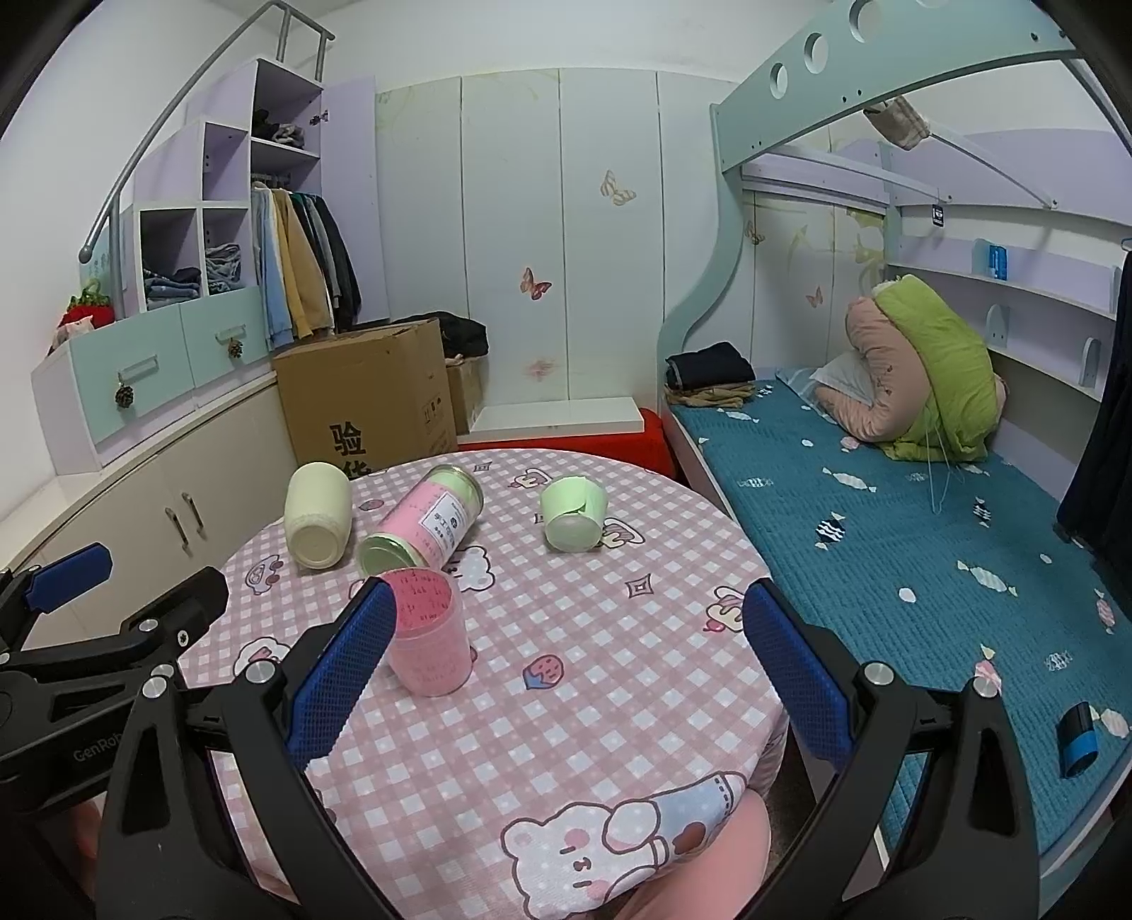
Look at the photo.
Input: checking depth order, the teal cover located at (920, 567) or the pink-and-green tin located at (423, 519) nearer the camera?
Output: The pink-and-green tin is the nearer one.
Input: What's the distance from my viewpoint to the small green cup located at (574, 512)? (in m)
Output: Somewhere near 0.367 m.
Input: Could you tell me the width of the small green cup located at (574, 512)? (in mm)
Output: That'd be about 57 mm.
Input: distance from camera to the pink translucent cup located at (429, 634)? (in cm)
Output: About 23.0 cm from the camera.
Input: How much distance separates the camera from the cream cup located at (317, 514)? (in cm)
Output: Its depth is about 36.0 cm.
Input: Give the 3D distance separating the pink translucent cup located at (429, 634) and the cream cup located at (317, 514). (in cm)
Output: Straight line: 20.7 cm.
